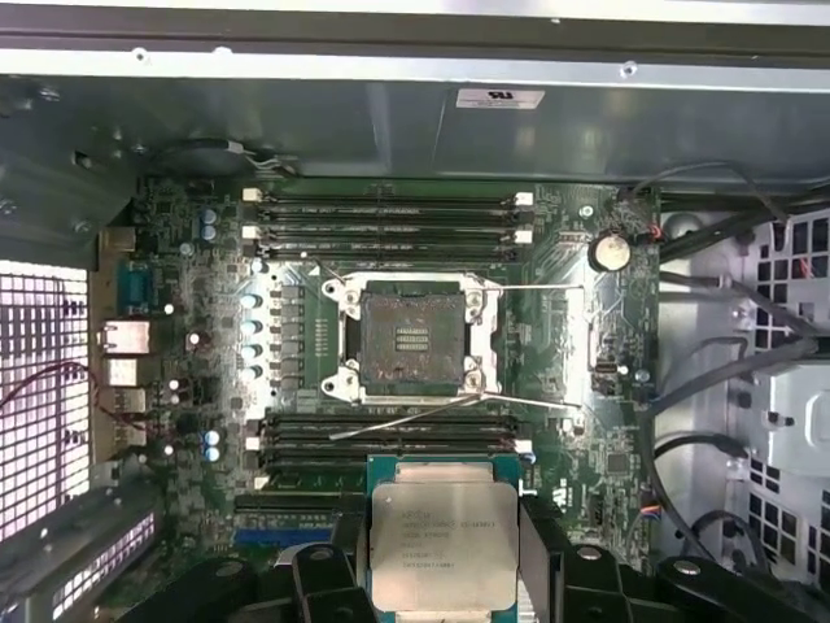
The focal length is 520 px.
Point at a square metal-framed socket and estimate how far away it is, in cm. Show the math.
Pixel: (413, 340)
Edge pixels: (339, 337), (491, 339)
Apparent size = √((491 - 339)² + (339 - 337)²) = 152 px
Physical size ≈ 8.6 cm
Distance from the camera = focal length × physical size / apparent size = 520 × 8.6 / 152 = 29.4 cm
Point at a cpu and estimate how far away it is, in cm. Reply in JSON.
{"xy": [441, 539], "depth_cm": 15.1}
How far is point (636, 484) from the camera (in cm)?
30.3
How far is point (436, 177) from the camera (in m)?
0.29
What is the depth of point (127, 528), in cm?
25.7
